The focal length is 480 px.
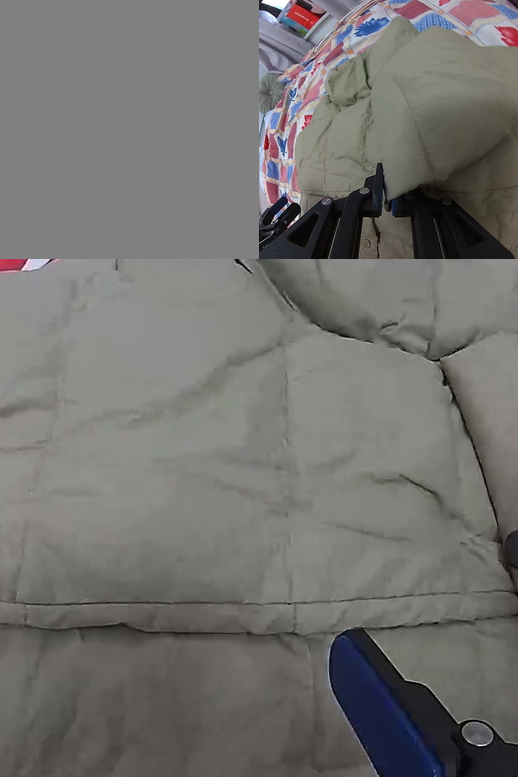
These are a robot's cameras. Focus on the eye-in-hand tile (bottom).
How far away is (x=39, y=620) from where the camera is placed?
0.498 feet

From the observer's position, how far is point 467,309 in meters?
0.271

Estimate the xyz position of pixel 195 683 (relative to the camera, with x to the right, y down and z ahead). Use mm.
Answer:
(-20, 59, 162)

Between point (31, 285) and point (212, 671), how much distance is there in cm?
19.5

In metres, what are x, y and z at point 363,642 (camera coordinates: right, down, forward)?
(0.026, 0.029, 0.109)

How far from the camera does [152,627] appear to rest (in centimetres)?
16.5

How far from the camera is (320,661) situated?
182 mm

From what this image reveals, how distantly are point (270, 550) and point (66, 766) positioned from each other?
0.358ft

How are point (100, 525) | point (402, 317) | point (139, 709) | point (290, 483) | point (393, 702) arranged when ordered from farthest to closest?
point (402, 317), point (290, 483), point (100, 525), point (139, 709), point (393, 702)

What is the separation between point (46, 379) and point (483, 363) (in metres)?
0.240

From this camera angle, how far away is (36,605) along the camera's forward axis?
153 mm

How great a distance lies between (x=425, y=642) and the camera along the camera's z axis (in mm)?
200

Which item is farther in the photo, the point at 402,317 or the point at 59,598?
the point at 402,317

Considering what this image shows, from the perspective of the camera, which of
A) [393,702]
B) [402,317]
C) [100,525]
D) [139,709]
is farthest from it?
[402,317]

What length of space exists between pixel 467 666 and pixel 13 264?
1.111ft

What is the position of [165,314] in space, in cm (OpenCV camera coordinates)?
(-4.1, -9.8, 21.1)

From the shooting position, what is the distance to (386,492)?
0.697 feet

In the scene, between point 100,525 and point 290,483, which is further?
point 290,483

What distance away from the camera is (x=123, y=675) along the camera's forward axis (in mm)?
155

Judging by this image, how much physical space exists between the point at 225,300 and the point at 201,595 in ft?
0.509

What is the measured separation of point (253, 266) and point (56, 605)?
0.215 m

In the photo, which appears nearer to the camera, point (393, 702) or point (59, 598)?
point (393, 702)

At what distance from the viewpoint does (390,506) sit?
0.210 metres
